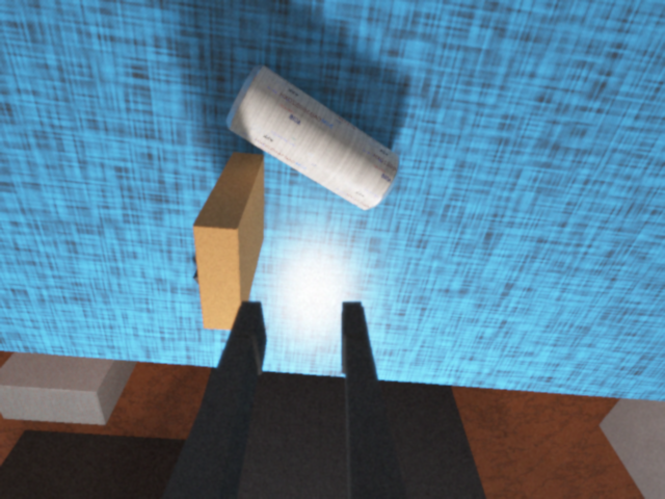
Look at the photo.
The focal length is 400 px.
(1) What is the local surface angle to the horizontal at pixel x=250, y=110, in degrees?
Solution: 3
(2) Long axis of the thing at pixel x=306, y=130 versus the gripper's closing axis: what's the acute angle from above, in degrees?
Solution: 33
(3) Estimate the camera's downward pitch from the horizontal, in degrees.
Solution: 57
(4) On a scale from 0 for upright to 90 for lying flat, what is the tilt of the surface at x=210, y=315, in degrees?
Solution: 90
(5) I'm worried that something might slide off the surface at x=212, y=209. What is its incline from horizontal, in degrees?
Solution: 90
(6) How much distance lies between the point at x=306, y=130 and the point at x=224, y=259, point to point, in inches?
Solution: 4
